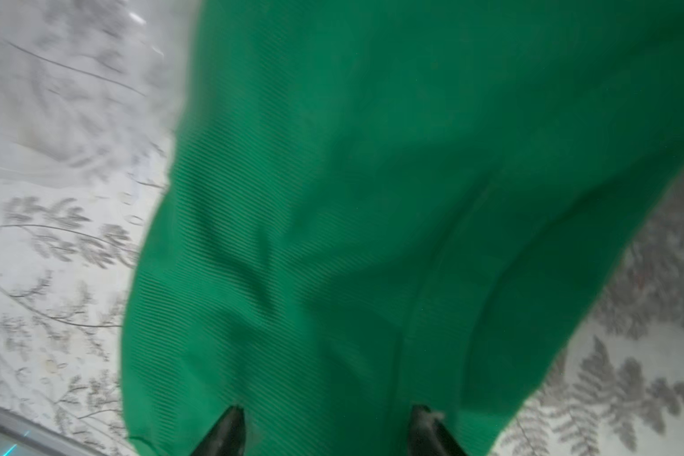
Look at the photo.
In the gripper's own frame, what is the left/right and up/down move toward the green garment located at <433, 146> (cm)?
right 3.8 cm, up 7.1 cm
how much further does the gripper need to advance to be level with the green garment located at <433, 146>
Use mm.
51 mm
